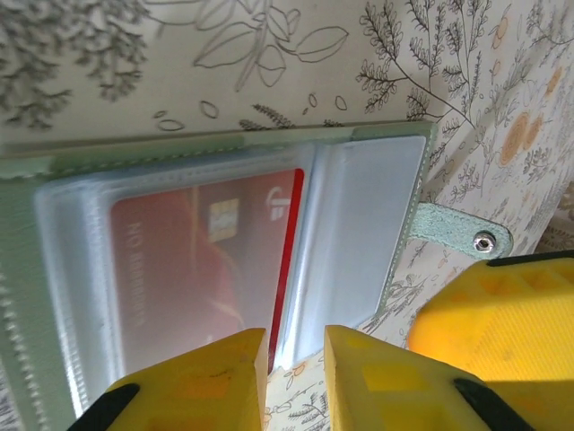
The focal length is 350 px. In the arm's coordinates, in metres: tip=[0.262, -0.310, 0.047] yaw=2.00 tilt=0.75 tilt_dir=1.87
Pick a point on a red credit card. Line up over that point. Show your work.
Red credit card: pixel (202, 251)
Where the gripper would land: (247, 301)
Error right in the picture: about -0.012 m
Error up in the picture: about 0.025 m
Picture right, in the arm's axes = (cos(yaw), sin(yaw)) = (cos(2.00), sin(2.00)) = (-0.416, 0.909)
Picture up, in the arm's axes = (-sin(yaw), cos(yaw)) = (-0.909, -0.416)
Move = error right * picture right + error up * picture up = -0.012 * (-0.416, 0.909) + 0.025 * (-0.909, -0.416) = (-0.018, -0.021) m
Target = tip + move = (0.262, -0.310) + (-0.018, -0.021) = (0.244, -0.331) m
Length of the move = sqrt((-0.018)^2 + (-0.021)^2) = 0.028 m
Lined up before the move (within 0.02 m)? 0.028 >= 0.02, so no
